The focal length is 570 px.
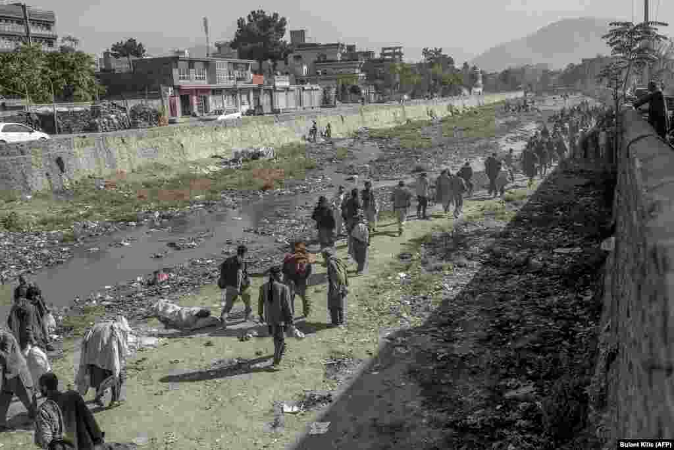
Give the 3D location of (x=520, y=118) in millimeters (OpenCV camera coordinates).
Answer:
(22021, -12810, 68938)

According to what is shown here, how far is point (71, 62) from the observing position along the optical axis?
39.1 m

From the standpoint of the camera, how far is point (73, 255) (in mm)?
16609

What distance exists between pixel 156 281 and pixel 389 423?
26.3 ft

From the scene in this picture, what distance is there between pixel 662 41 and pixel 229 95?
3998 centimetres

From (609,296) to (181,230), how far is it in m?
14.7

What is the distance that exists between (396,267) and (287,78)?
5173 cm

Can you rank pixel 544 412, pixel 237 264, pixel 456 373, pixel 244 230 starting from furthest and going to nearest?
pixel 244 230, pixel 237 264, pixel 456 373, pixel 544 412

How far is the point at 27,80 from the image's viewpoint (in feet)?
108

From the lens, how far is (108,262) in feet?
51.9

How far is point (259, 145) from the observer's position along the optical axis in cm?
3841

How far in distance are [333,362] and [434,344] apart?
1588 mm

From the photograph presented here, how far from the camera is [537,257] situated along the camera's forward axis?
12.7 metres

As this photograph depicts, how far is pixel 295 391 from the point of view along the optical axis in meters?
7.51

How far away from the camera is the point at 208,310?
1004cm

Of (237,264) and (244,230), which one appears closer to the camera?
(237,264)

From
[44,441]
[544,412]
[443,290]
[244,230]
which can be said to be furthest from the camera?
[244,230]

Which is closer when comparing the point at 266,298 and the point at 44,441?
the point at 44,441

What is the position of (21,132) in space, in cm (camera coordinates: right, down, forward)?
(-1344, -392, 2444)

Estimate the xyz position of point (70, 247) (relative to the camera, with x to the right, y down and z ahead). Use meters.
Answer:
(-8.05, 0.68, 17.31)

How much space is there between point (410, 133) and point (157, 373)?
43.2 meters

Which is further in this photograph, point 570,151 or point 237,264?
point 570,151

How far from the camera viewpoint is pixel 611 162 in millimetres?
21750
